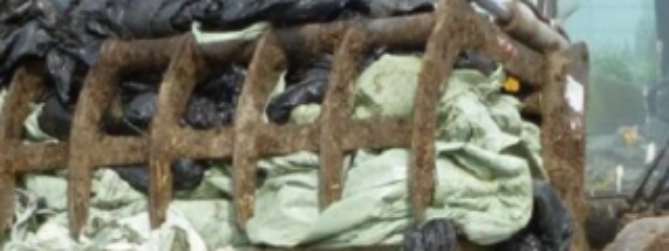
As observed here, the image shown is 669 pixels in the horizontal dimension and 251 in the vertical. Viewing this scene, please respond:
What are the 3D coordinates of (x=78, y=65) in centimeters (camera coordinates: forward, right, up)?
(679, -72, 17)

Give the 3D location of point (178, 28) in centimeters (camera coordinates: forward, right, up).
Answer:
(677, -43, 27)

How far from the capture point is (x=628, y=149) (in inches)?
336

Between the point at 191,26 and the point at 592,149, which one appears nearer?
the point at 191,26

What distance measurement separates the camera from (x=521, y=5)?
679 cm

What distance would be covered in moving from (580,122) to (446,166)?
1.75ft

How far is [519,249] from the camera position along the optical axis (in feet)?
20.9

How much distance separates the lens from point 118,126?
671cm

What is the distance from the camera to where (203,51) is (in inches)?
262

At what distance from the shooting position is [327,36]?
6524 millimetres

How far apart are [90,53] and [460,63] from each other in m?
1.06

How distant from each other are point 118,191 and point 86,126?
0.20 metres

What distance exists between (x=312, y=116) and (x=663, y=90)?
257 centimetres

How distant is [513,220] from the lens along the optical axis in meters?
6.24

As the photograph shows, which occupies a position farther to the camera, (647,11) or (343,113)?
(647,11)

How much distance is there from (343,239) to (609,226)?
7.46 feet

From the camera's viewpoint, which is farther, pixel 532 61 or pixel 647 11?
pixel 647 11

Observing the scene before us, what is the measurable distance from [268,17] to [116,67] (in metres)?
0.46

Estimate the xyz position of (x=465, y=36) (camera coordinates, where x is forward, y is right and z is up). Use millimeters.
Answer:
(6396, 345, 235)

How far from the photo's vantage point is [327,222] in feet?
20.2

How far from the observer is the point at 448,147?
6230 mm
